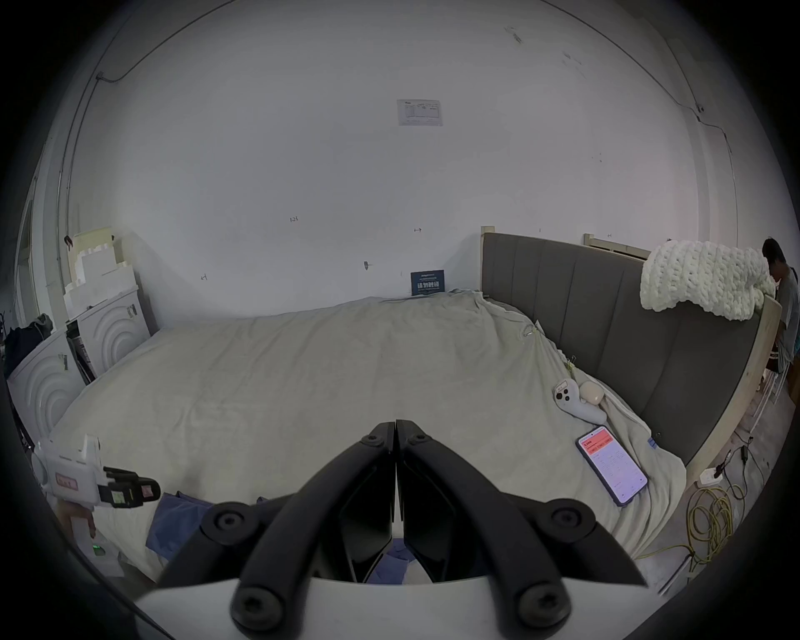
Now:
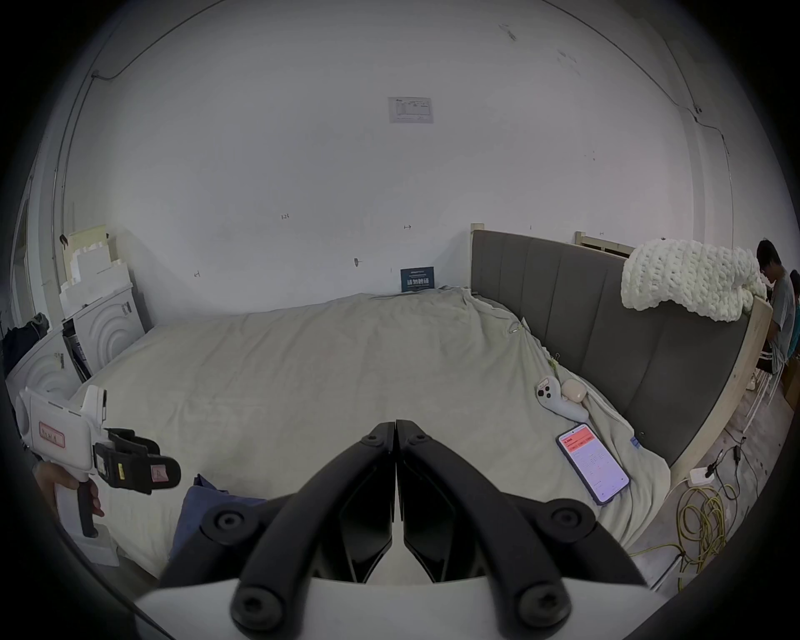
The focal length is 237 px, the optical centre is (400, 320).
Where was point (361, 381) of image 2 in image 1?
[376, 386]
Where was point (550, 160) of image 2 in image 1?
[558, 162]
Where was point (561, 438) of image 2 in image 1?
[581, 440]
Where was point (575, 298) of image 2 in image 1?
[590, 300]
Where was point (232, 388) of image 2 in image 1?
[242, 392]
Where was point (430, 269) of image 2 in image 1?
[440, 272]
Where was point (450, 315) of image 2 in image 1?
[463, 318]
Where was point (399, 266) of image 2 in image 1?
[409, 269]
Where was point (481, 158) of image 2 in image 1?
[490, 161]
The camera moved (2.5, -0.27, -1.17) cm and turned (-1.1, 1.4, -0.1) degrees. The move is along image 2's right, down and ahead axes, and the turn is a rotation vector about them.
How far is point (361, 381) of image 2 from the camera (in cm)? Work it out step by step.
Match in image 1: (376, 386)
Lens distortion: small
Corrected for the turn = (376, 386) rotated by (1.1, -1.4, 0.1) degrees = (370, 381)
Disparity in x = 370 - 361 = 9 px, too small to triangulate
Depth: about 56.4 cm
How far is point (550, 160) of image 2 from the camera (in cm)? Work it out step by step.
Match in image 1: (558, 162)
Lens distortion: too large to triangulate
Depth: about 104.4 cm
